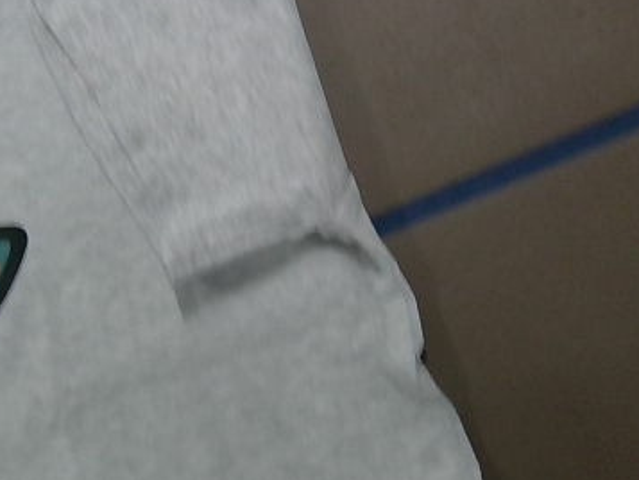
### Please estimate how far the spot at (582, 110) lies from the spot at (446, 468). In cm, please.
14.8

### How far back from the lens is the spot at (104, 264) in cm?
35.2

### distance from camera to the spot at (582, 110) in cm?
33.6

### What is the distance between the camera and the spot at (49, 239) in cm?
36.0

